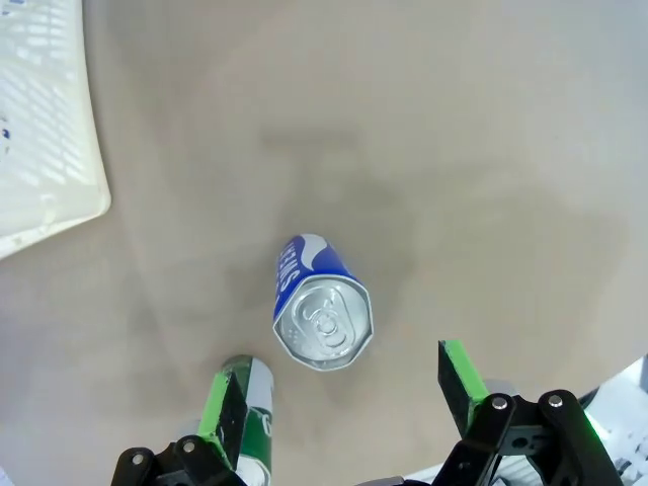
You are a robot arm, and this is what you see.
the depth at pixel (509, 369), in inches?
About 14.5 inches from the camera.

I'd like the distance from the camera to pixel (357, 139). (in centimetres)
About 29.7 centimetres from the camera.

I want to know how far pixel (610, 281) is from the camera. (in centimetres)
The camera is 38.3 centimetres from pixel (610, 281).

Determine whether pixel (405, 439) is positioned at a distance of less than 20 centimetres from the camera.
no

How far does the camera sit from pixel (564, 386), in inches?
About 15.6 inches from the camera.

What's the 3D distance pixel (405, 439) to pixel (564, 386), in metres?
They're about 0.242 metres apart.

